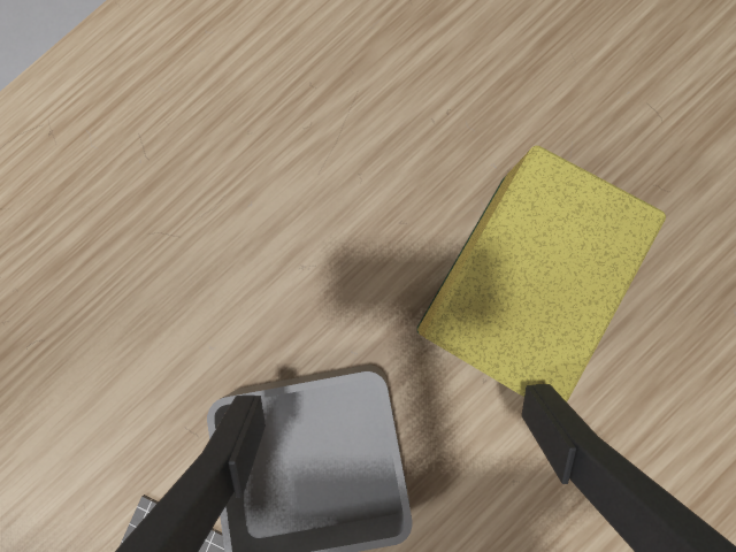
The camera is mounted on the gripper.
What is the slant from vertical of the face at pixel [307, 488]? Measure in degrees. 90
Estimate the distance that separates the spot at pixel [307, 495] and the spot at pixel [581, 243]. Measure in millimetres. 158
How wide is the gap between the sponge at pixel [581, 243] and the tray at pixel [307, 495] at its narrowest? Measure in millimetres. 25
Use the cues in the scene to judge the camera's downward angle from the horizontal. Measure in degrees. 84
